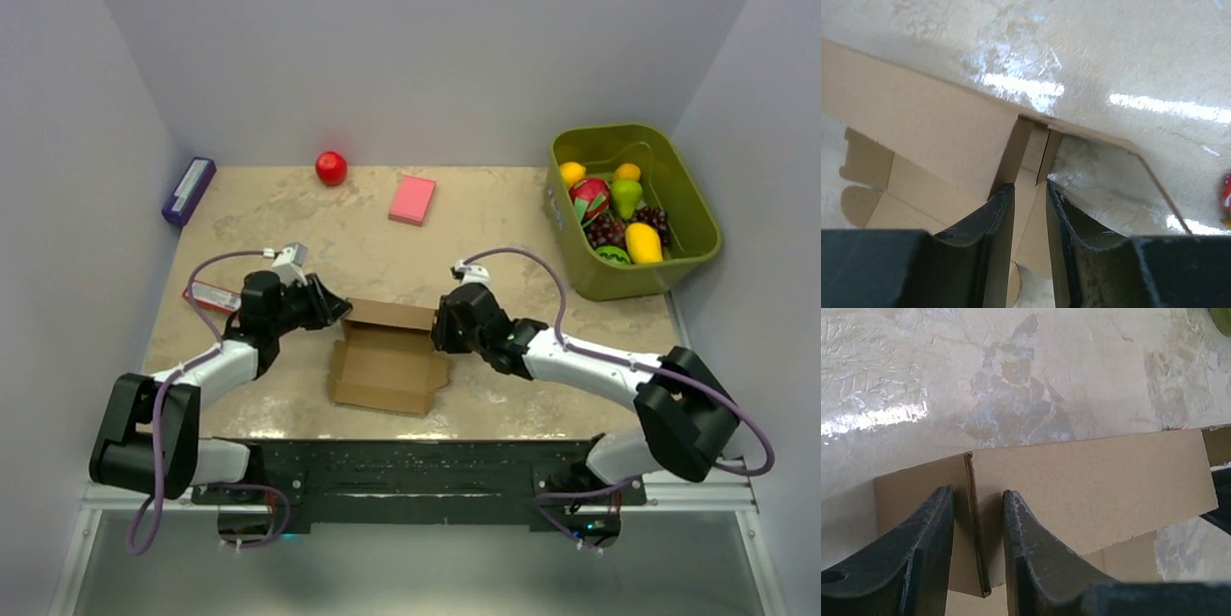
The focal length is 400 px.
Horizontally speaking, is the box @ (1096, 488) right of the tool tip?

Yes

Suppose you drive the end effector forward by 51 millimetres. Would you still come up short of the box @ (1096, 488)?

No

